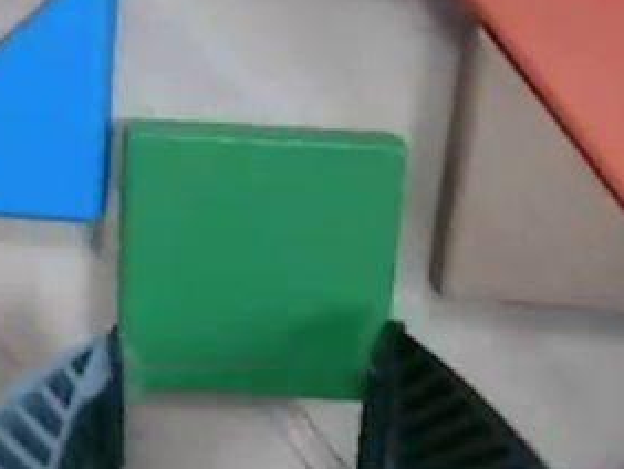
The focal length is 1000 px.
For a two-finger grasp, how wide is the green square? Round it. Just about 0.03 meters.
